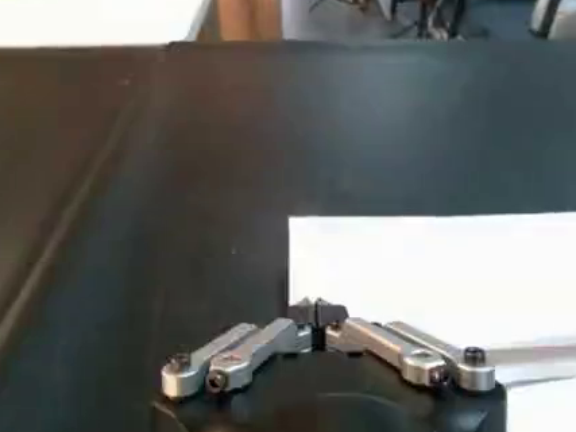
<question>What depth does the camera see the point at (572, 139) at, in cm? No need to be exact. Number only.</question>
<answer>39</answer>
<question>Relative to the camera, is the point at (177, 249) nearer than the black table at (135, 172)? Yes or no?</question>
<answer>Yes.</answer>
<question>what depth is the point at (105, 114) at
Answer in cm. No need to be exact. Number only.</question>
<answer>46</answer>
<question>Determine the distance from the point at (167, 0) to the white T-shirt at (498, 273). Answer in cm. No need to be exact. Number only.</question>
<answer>72</answer>
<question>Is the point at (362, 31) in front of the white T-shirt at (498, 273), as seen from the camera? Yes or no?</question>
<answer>No.</answer>
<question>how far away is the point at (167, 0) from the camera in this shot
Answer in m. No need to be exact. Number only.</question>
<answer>0.76</answer>
